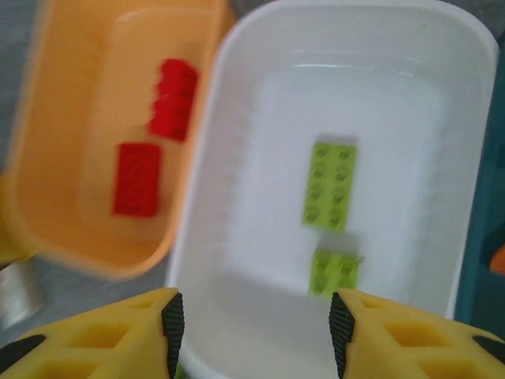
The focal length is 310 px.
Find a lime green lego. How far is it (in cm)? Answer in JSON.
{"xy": [332, 165], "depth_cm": 22.8}
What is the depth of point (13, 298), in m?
0.309
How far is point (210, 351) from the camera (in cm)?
20.4
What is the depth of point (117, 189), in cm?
26.7
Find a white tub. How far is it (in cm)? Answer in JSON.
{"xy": [393, 76], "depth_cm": 22.4}
